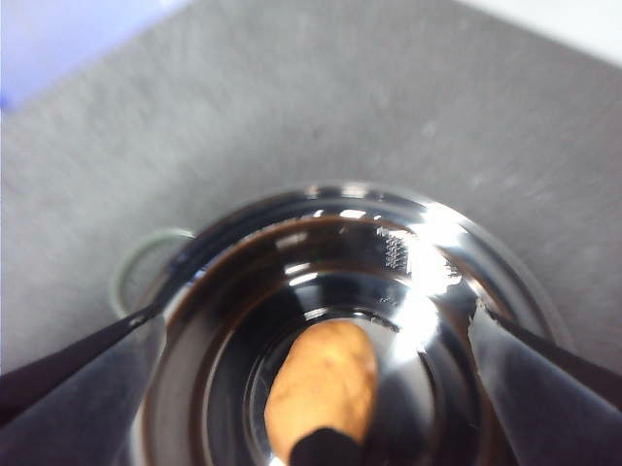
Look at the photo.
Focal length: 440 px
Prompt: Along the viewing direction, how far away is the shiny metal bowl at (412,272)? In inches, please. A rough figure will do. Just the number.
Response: 11

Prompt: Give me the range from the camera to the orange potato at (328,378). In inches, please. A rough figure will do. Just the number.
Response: 10

